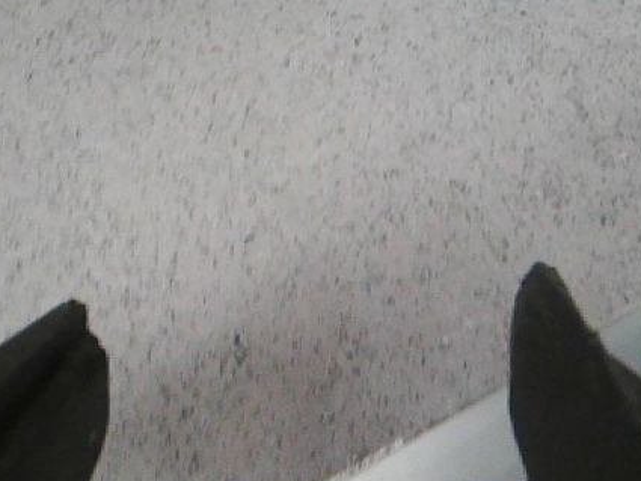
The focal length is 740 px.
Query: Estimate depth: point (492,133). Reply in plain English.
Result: Looks like 31.2 cm.
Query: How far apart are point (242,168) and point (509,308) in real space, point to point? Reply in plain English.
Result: That's roughly 12.2 cm.
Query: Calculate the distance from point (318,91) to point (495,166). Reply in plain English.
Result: My estimate is 8.2 cm.
